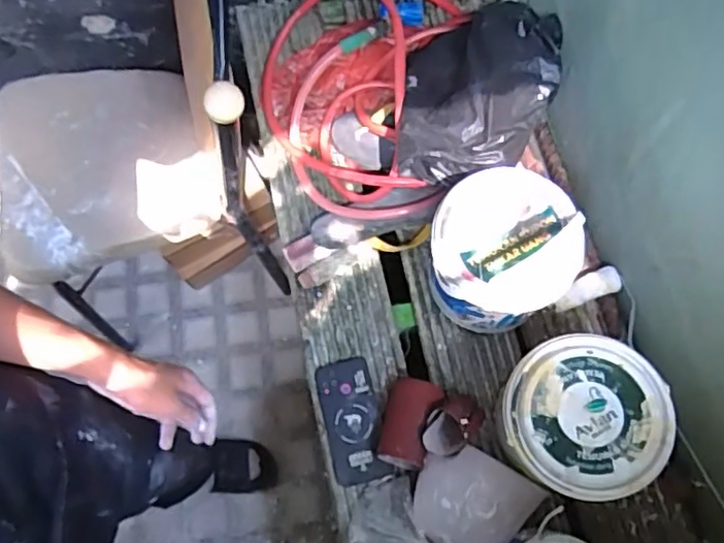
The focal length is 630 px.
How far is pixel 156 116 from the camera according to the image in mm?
1073

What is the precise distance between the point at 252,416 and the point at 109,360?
0.882m

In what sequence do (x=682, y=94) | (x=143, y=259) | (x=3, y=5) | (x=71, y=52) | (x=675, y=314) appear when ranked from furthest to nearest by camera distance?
(x=143, y=259)
(x=71, y=52)
(x=3, y=5)
(x=675, y=314)
(x=682, y=94)

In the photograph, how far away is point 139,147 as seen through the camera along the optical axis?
3.474ft

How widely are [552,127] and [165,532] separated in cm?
111.4

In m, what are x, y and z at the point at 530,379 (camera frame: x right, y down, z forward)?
(0.194, 0.124, 0.735)

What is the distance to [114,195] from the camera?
103.3 centimetres

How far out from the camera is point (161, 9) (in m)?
1.061

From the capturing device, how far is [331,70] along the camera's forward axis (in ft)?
3.380

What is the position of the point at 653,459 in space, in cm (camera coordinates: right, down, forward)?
(31.9, 20.6, 70.2)

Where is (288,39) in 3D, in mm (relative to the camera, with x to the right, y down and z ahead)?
(-124, -390, 1058)

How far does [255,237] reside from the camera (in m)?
1.222

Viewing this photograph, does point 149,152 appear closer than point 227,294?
Yes

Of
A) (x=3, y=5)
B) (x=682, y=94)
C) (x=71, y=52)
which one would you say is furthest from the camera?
(x=71, y=52)

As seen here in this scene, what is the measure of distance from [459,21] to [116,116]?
0.600 meters

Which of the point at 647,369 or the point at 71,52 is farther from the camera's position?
the point at 71,52

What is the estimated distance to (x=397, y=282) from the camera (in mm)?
992

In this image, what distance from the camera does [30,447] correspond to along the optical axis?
499 mm

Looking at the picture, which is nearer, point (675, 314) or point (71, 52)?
point (675, 314)

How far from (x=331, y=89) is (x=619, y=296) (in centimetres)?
55.3

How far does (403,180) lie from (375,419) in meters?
0.342

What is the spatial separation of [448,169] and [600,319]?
1.067ft

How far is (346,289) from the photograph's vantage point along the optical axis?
96.7 centimetres
